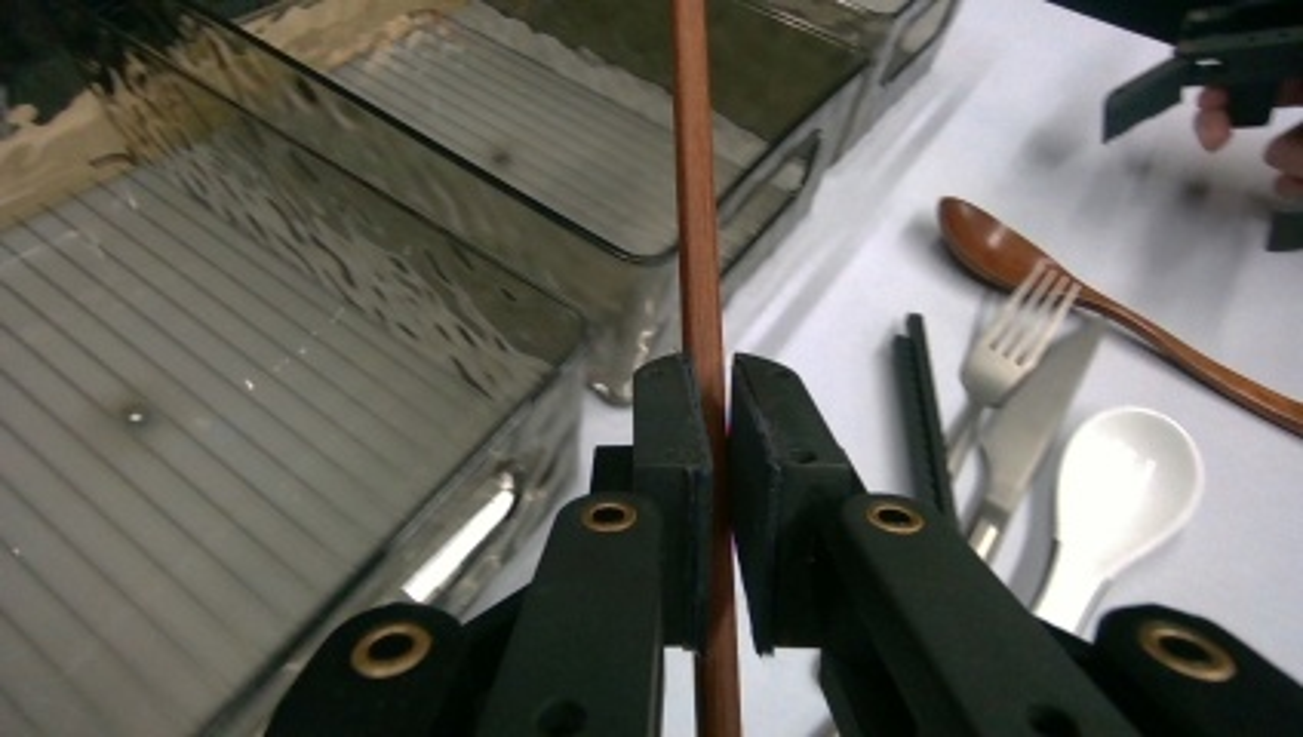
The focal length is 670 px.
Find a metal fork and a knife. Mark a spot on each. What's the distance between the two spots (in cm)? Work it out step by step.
Metal fork: at (1006, 348), depth: about 27.6 cm
Knife: at (1018, 434), depth: about 24.9 cm
Difference in the image plane: about 3.4 cm
Depth difference = 27.6 - 24.9 = 2.7 cm
Straight-line distance = sqrt(difference in the image plane^2 + depth difference^2) = sqrt(3.4^2 + 2.7^2) = 4.3 cm
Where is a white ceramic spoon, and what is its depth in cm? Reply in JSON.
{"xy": [1129, 468], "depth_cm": 23.4}
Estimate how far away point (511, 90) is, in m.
0.341
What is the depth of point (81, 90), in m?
0.260
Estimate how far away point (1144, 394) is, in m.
0.273
